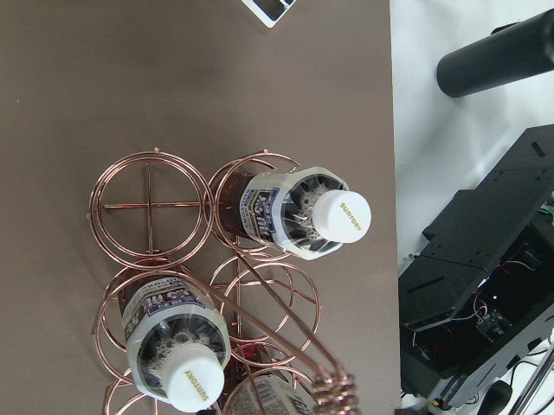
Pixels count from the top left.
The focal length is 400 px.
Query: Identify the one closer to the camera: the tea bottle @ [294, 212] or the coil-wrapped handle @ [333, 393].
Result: the coil-wrapped handle
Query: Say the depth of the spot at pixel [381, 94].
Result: about 48.2cm
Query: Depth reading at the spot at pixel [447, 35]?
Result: about 63.3cm
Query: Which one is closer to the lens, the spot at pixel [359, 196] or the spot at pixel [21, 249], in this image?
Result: the spot at pixel [359, 196]
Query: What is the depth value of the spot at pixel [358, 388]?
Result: about 48.6cm
